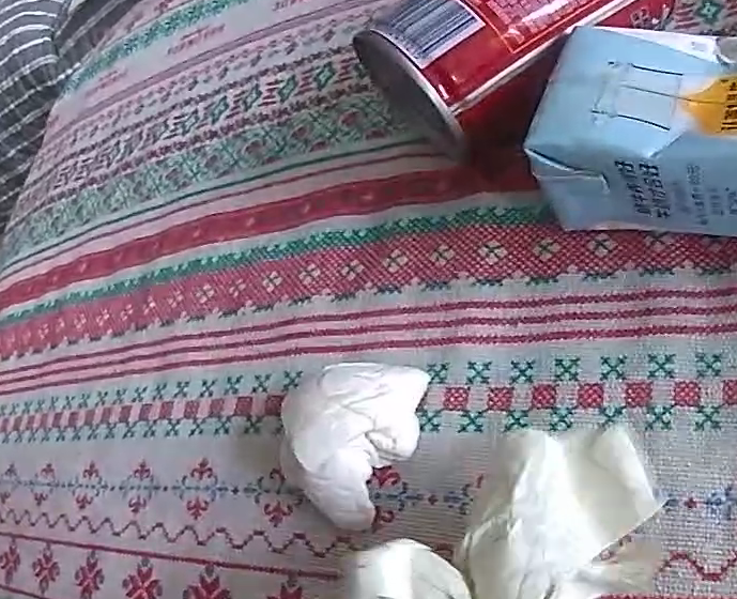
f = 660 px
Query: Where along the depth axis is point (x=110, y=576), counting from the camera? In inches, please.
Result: The depth is 7.5 in.
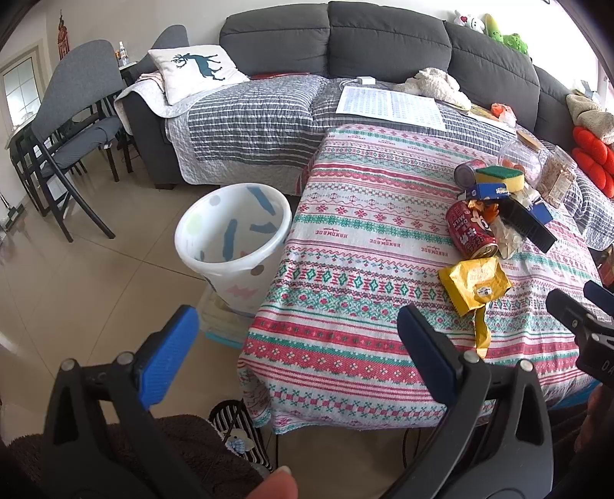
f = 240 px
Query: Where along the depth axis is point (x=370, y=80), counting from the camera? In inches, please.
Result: The depth is 29.2 in.
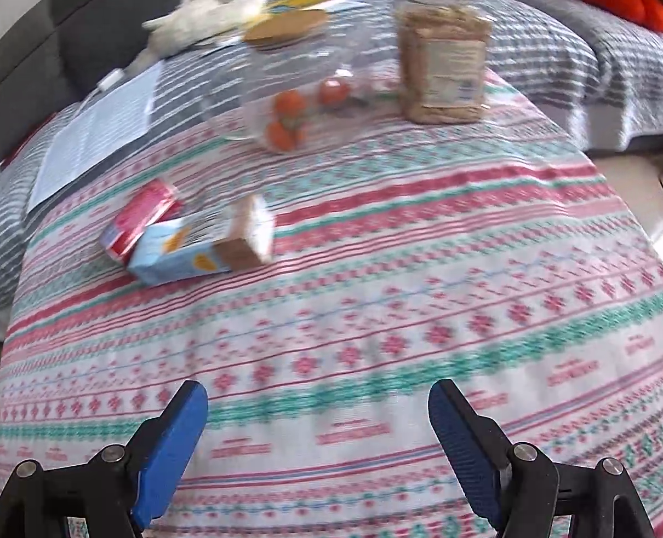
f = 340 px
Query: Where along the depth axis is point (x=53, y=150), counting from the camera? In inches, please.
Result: The depth is 17.7 in.
